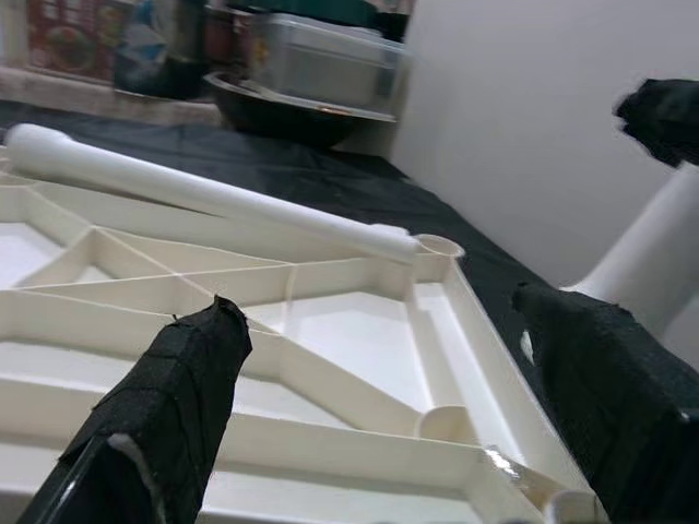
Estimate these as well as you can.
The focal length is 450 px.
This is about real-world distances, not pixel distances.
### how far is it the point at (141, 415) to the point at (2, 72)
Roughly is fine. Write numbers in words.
one hundred twenty-eight centimetres

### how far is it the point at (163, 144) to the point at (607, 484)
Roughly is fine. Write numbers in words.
eighty-five centimetres

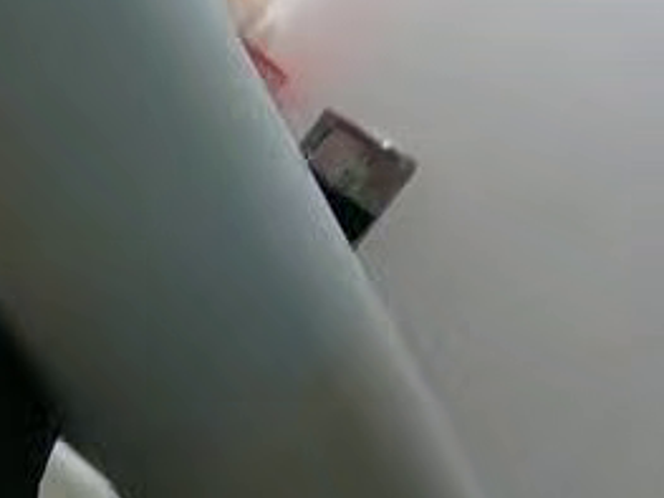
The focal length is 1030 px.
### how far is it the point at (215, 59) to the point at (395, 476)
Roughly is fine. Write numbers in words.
four centimetres

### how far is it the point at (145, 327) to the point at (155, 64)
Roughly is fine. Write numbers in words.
two centimetres

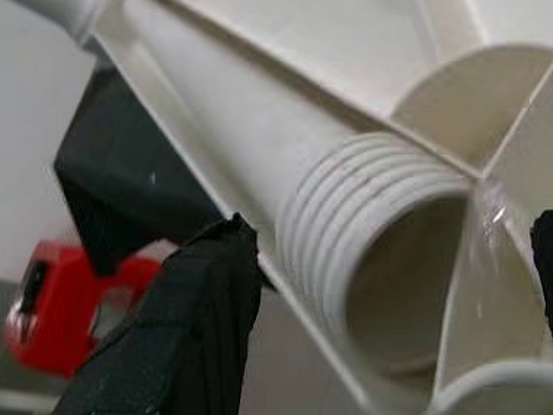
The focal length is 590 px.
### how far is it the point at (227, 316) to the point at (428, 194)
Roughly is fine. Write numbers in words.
five centimetres

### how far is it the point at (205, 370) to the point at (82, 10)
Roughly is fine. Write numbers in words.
fifty-four centimetres

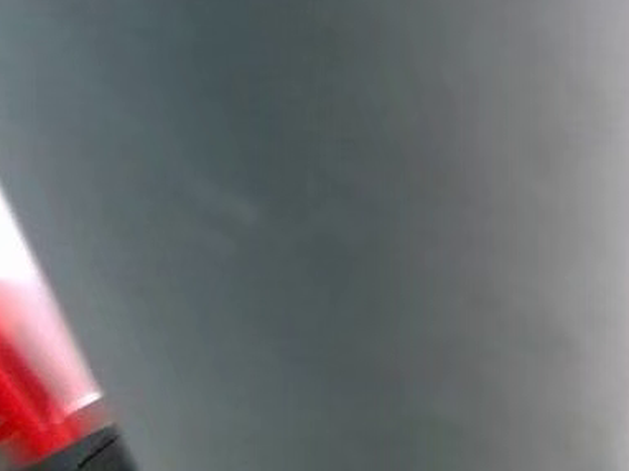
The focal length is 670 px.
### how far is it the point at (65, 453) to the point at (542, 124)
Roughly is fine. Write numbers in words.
six centimetres

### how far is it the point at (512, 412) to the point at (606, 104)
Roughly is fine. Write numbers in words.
two centimetres

